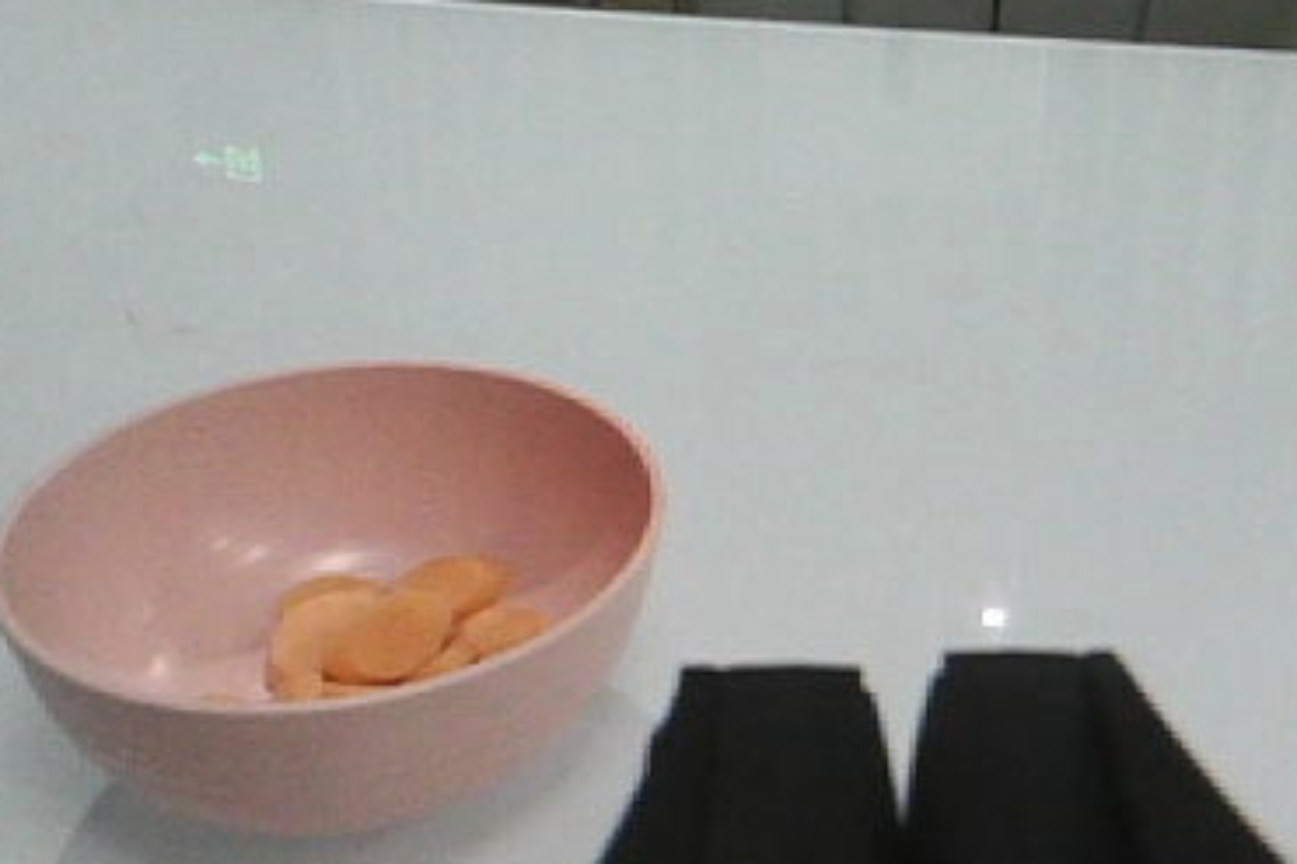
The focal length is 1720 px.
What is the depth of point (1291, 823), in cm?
37.6
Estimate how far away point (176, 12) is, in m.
0.878
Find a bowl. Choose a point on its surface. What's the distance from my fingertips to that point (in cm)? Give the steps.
Where the fingertips would meet: pixel (906, 788), depth ≈ 11.7 cm
Bowl: pixel (145, 564), depth ≈ 37.1 cm
Ahead = object depth - fingertip depth = 37.1 - 11.7 = 25.4 cm
Right of the fingertips ≈ -15.6 cm
Down from the fingertips ≈ 2.1 cm
Total distance = √(ahead² + right² + down²) = √(25.4² + (-15.6)² + 2.1²) = 29.9 cm
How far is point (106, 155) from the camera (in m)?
0.695
